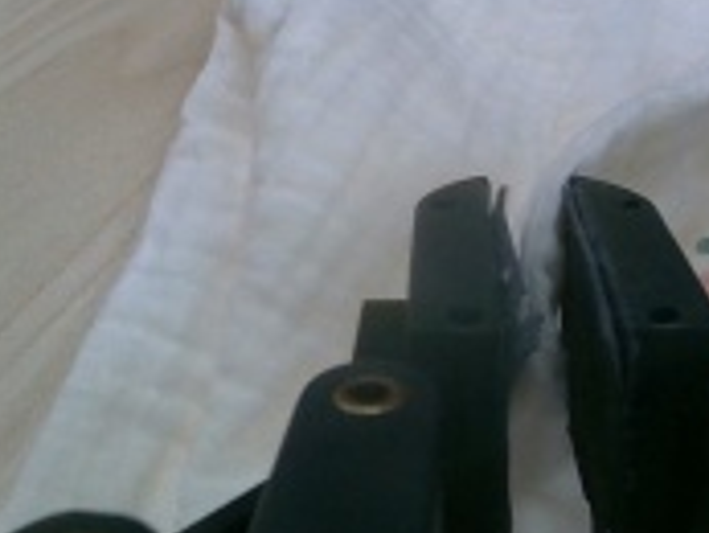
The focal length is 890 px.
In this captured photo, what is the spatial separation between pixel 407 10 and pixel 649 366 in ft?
0.377

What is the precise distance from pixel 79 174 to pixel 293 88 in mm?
45

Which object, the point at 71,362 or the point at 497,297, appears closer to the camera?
the point at 497,297

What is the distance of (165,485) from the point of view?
5.56 inches

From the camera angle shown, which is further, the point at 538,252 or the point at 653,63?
the point at 653,63

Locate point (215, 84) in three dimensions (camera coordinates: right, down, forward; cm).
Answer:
(-2.8, -3.8, 18.6)

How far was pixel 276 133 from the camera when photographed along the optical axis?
0.527ft

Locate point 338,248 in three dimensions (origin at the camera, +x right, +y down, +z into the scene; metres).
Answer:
(-0.002, -0.003, 0.142)

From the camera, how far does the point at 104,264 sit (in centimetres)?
16.6

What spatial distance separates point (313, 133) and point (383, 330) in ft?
0.253

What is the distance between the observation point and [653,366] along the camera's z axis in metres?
0.074

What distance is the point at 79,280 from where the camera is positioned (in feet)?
0.537

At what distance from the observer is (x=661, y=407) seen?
0.243 ft

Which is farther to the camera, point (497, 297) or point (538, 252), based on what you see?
point (538, 252)

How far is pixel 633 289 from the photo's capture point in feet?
0.260

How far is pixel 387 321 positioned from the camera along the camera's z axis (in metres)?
0.087

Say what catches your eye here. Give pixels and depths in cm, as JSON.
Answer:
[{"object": "cloth", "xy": [456, 92], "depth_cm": 15.9}]

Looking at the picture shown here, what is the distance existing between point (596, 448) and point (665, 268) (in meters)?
0.018
